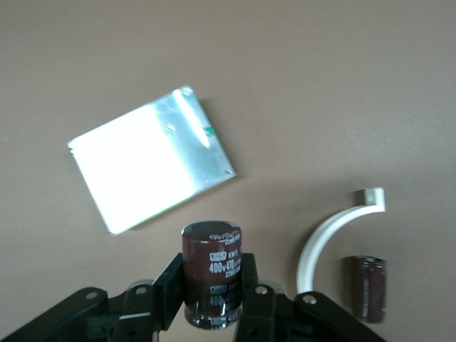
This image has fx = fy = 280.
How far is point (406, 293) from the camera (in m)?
0.305
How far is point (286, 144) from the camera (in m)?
0.309
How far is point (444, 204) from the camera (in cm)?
31.1
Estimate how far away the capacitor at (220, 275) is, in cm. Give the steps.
Real size ≈ 2.7 cm
Edges: (184, 275), (241, 275)
Size in the image = 241 - 184 = 57 px
Distance from the camera = focal length · real size / size in the image = 280 · 2.7 / 57 = 13.3 cm
